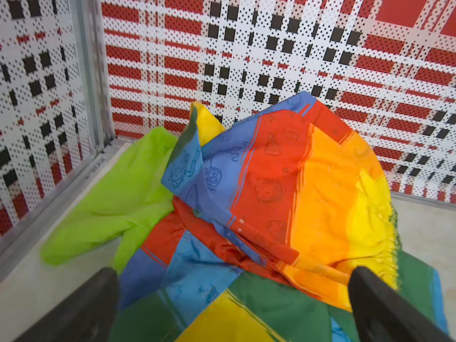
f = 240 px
Measure the gap from the fingertips to the cloth seen at (284, 181). Give it in centimetres. Tell me briefly.
Distance is 14.9 centimetres.
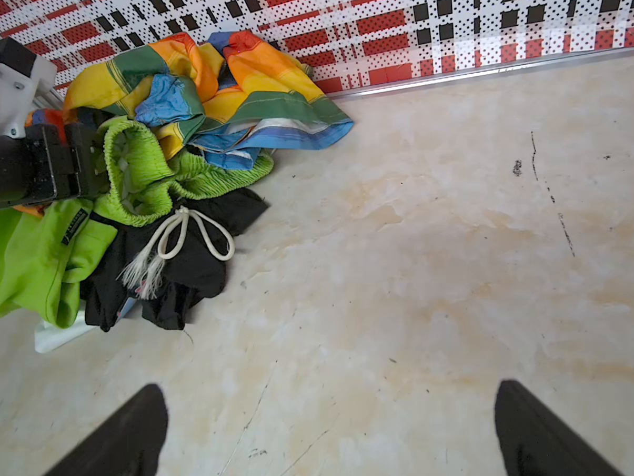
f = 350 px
Measure the gap from the fingertips to the black fabric seen at (193, 271). Give it in centimetres. Tell me briefly.
Distance is 32.1 centimetres.
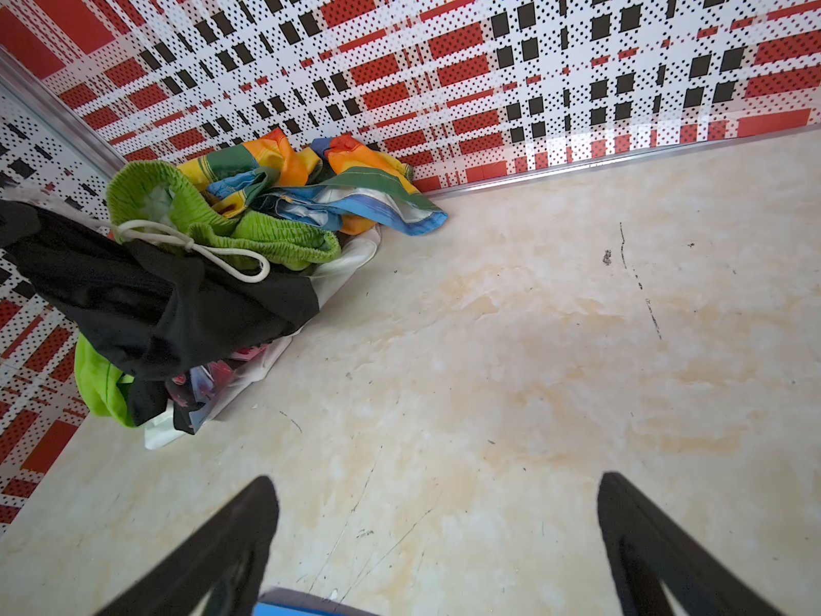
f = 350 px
Measure the gap from the fingertips to the lime-green garment seen at (149, 193). Give it in centimetres. Tell me briefly.
Distance is 39.2 centimetres.
